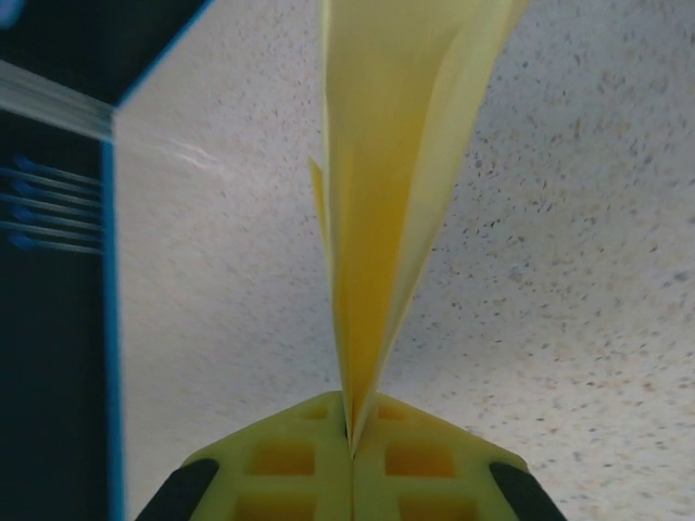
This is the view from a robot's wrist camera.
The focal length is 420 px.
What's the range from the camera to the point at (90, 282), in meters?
~0.554 m

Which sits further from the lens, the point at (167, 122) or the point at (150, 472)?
the point at (167, 122)

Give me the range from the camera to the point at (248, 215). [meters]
~0.388 m

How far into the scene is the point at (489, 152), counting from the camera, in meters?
~0.254 m

